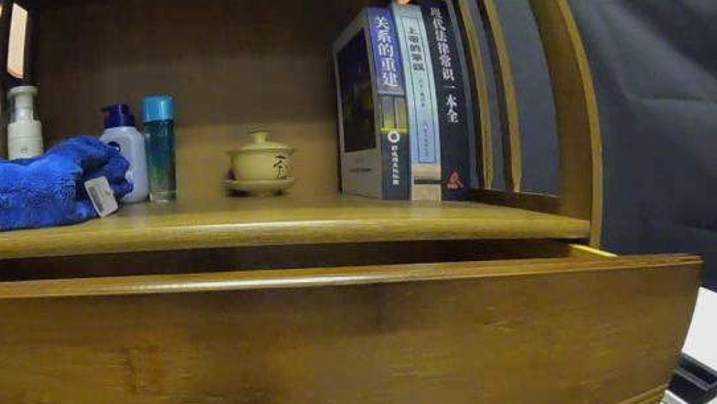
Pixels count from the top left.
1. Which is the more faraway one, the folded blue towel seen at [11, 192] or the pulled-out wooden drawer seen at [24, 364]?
I think the folded blue towel.
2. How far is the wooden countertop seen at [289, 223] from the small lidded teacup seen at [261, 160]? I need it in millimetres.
Around 284 millimetres, point to point.
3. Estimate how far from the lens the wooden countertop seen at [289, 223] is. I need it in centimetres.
Close to 24.8 centimetres.
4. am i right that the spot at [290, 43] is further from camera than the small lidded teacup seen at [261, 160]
Yep
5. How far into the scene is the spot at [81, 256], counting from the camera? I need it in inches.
Close to 8.5 inches.
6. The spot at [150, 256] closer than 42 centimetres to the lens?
Yep
